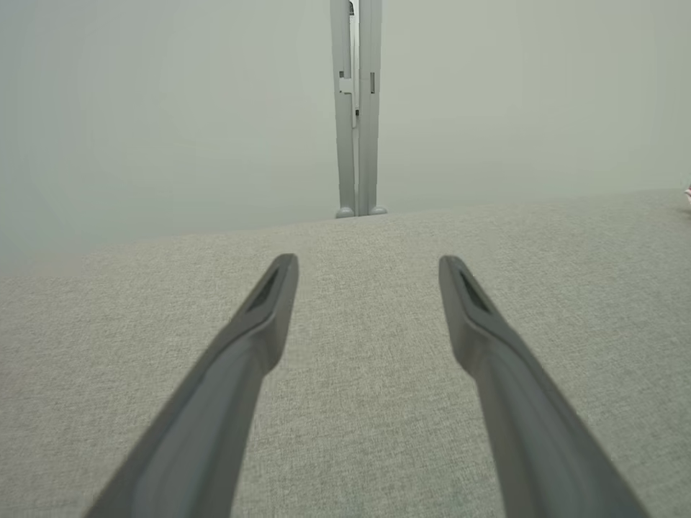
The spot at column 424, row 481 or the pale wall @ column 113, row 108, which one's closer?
spot at column 424, row 481

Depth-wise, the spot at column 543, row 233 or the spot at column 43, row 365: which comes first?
spot at column 43, row 365

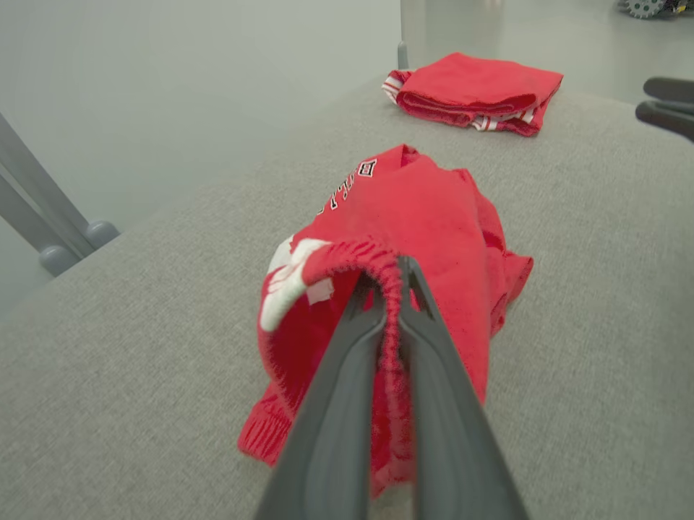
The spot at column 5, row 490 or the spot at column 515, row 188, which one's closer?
spot at column 5, row 490

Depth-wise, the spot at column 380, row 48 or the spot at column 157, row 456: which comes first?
spot at column 157, row 456

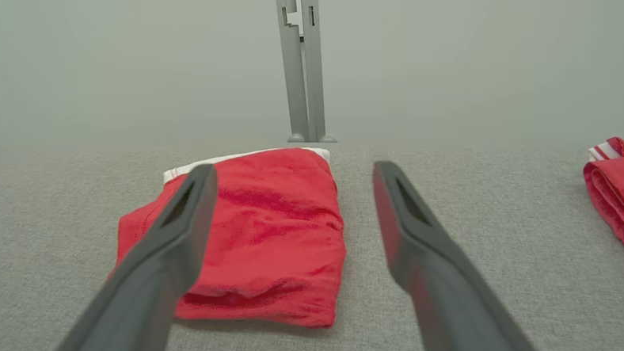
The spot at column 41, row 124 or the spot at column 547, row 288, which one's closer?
spot at column 547, row 288

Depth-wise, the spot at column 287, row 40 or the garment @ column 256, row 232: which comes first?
garment @ column 256, row 232

